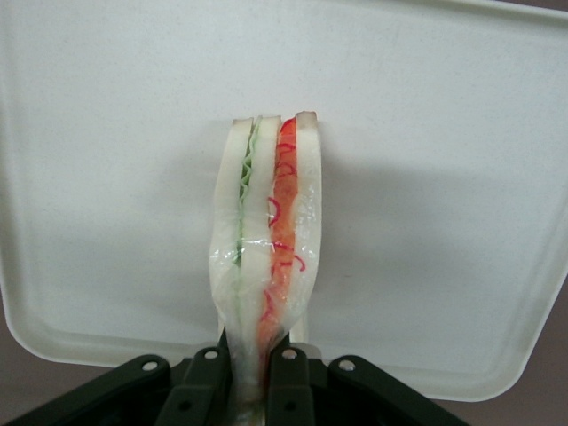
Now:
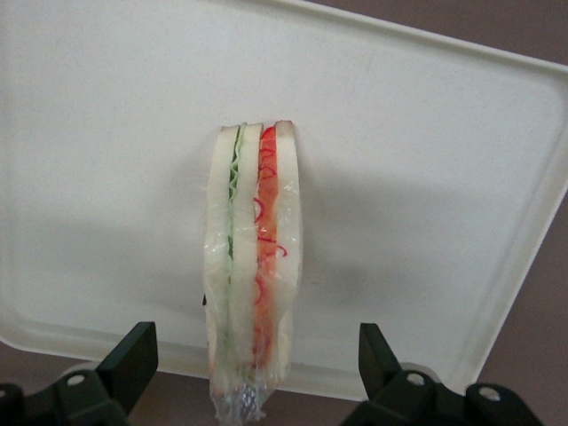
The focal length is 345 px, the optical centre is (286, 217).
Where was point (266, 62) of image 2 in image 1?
[285, 44]
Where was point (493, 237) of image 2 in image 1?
[536, 215]
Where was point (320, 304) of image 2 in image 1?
[355, 298]
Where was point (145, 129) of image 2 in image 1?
[161, 126]
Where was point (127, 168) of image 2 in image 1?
[145, 168]
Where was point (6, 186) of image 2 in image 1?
[25, 196]
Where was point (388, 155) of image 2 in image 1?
[420, 135]
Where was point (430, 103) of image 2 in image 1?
[464, 75]
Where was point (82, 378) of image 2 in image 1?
on the gripper
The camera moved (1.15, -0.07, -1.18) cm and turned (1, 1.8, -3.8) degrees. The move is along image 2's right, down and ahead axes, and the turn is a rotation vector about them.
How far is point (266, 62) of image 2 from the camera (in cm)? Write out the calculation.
Same point in image 1: (285, 44)
Lens distortion: small
Corrected for the turn = (285, 44) rotated by (-1, -1.8, 3.8) degrees = (285, 51)
Disparity in x = 285 − 266 = 19 px
Pixels from centre = 285 − 286 = -1 px
Depth = (focal length × move right − pixels from centre × move ahead) ÷ disparity = (345 × 1.15 − (-1) × (-1.18)) ÷ 19 = (396.75 − 1.18) ÷ 19 = 395.57 ÷ 19 = 20.8 cm
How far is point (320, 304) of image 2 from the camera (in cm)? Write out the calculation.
Same point in image 1: (355, 298)
Lens distortion: small
Corrected for the turn = (355, 298) rotated by (-1, -1.8, 3.8) degrees = (338, 308)
Disparity in x = 338 − 320 = 18 px
Pixels from centre = 338 − 286 = 52 px
Depth = (focal length × move right − pixels from centre × move ahead) ÷ disparity = (345 × 1.15 − 52 × (-1.18)) ÷ 18 = (396.75 − (-61.36)) ÷ 18 = 458.11 ÷ 18 = 25.5 cm
